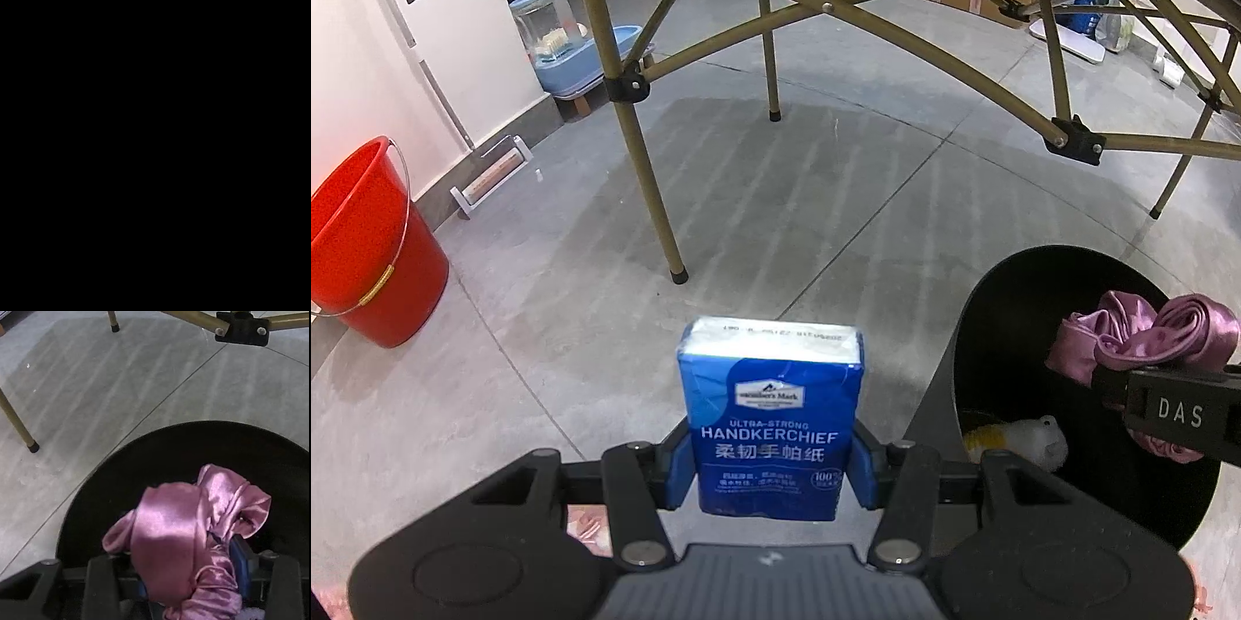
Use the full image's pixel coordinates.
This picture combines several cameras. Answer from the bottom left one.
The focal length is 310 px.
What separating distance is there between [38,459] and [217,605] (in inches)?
23.21

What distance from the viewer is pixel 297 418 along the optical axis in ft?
1.872

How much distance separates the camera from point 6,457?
0.645 m

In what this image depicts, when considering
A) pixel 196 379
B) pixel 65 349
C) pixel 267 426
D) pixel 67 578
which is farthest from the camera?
pixel 65 349

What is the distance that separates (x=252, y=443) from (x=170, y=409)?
0.401 meters

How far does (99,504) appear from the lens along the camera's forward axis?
24.6 centimetres

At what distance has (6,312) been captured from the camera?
3.082ft

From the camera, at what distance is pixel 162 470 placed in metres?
0.266

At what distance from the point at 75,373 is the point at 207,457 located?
597 millimetres

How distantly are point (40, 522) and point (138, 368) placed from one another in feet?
1.379

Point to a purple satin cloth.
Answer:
(189, 535)

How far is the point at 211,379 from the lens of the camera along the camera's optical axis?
0.662m

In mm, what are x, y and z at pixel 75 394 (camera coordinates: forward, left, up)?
(709, 190, 168)

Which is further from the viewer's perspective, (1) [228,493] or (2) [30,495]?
(2) [30,495]

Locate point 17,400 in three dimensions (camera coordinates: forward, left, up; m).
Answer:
(0.746, 0.367, 0.169)

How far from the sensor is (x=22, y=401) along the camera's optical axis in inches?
29.03

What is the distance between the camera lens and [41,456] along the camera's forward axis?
2.053 feet

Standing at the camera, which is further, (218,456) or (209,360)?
(209,360)
